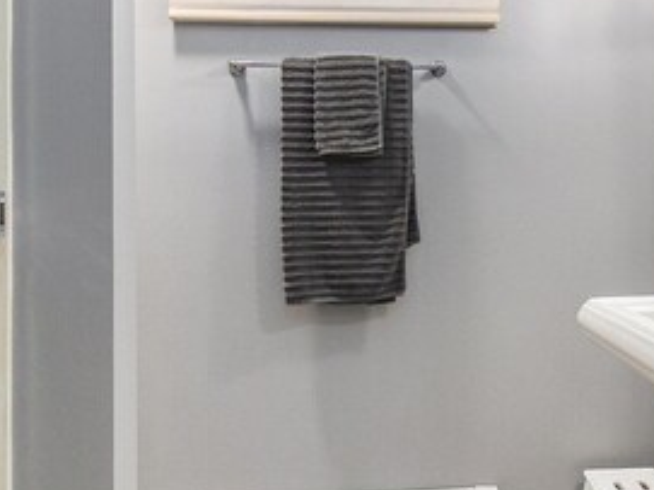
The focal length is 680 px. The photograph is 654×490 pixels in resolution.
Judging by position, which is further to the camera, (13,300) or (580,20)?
(580,20)

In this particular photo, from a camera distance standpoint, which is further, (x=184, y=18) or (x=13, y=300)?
(x=184, y=18)

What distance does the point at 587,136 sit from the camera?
2.14 metres

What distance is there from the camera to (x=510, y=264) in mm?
2177

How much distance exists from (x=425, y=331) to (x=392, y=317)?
121 mm

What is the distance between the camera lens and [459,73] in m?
2.16

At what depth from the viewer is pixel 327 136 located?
2.05 metres

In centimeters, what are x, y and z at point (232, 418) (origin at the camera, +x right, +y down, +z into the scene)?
(-28, 55, 226)

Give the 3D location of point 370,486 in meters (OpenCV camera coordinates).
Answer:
(0.16, 0.79, 2.24)

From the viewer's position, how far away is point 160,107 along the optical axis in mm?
2243

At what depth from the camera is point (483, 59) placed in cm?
214

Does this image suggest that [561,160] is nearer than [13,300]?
No

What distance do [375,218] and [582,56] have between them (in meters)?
0.89

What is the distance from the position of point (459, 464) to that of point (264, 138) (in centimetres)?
124

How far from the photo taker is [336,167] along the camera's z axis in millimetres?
2108

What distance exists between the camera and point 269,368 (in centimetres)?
225

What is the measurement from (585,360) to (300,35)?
1417 millimetres

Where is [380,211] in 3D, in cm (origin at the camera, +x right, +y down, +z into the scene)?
(18, -11, 210)

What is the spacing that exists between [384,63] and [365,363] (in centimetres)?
96

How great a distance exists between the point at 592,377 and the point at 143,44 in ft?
5.91

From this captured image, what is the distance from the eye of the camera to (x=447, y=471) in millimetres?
2216
